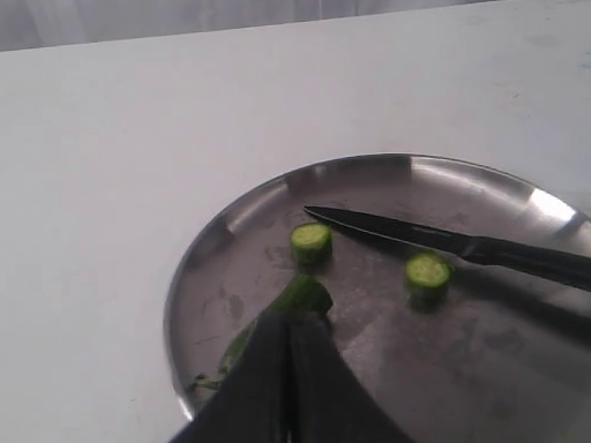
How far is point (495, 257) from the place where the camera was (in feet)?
1.077

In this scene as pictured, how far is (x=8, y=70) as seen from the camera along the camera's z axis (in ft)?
2.155

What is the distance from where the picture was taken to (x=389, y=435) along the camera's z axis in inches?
2.95

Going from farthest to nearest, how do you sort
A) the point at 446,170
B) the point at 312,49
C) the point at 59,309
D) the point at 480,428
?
the point at 312,49 → the point at 446,170 → the point at 59,309 → the point at 480,428

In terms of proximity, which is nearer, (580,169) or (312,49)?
(580,169)

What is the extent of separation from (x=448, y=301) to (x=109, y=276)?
0.207m

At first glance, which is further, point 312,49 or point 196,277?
point 312,49

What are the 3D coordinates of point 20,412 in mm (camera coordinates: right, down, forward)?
(-137, 95, 286)

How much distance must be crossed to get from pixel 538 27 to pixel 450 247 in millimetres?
408

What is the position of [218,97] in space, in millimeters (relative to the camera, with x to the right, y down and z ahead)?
(-76, -124, 560)

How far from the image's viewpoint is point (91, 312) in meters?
0.336

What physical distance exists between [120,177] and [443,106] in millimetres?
285

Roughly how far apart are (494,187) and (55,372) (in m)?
0.297

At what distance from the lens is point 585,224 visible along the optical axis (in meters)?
0.351

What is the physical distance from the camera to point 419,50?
2.005ft

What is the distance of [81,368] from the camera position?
30.5 centimetres

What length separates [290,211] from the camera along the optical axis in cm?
40.1

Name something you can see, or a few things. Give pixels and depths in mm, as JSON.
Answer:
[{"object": "vegetable", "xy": [300, 294], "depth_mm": 308}, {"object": "plate", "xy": [202, 284], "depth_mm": 348}]
